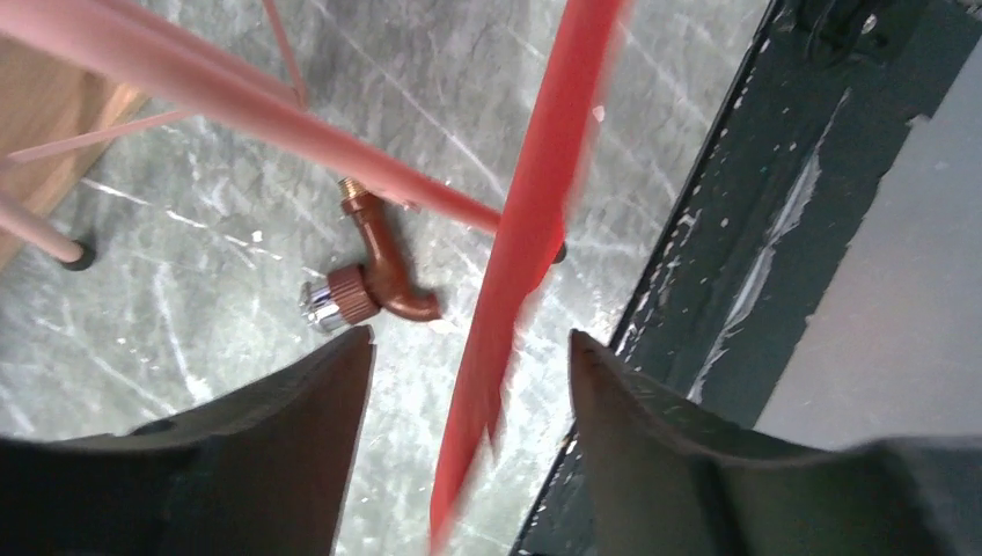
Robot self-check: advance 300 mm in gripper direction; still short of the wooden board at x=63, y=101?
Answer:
No
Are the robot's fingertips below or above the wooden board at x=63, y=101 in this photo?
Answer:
The robot's fingertips appear below the wooden board at x=63, y=101 in the photo.
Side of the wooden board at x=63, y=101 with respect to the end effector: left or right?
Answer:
My answer: left.
